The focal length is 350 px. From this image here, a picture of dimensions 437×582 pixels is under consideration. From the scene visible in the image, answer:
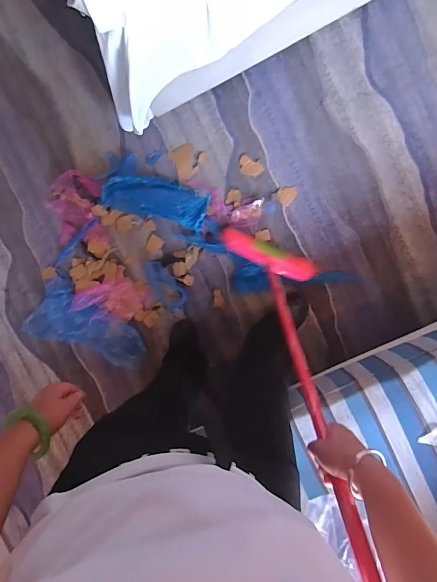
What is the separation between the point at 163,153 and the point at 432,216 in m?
0.894

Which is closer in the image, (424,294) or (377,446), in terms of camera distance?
(377,446)

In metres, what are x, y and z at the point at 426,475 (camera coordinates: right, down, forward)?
(0.477, 0.428, 0.859)

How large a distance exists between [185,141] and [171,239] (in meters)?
0.328

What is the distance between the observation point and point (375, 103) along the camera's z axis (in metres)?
1.157

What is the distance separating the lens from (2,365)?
49.85 inches

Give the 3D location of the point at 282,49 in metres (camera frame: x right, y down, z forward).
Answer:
(0.194, -0.752, 1.104)

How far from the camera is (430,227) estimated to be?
117.5 centimetres

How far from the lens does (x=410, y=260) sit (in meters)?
1.193

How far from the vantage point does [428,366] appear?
2.797ft

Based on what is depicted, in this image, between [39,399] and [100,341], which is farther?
[100,341]

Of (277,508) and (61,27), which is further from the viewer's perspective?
(61,27)

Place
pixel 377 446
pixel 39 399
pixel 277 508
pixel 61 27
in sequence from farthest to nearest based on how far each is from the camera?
pixel 61 27 → pixel 377 446 → pixel 39 399 → pixel 277 508

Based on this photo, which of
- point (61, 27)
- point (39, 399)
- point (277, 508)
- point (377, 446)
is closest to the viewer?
point (277, 508)

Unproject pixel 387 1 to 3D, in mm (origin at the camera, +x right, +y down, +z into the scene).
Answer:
(505, -878, 1095)

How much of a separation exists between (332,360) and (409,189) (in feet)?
1.997

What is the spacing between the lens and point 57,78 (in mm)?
1144

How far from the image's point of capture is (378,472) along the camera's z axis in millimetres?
439

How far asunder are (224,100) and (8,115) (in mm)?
750

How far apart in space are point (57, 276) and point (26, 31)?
823 mm

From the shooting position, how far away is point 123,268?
1.220 m

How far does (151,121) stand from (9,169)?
53.0cm

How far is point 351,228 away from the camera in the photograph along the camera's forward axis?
1.192 meters
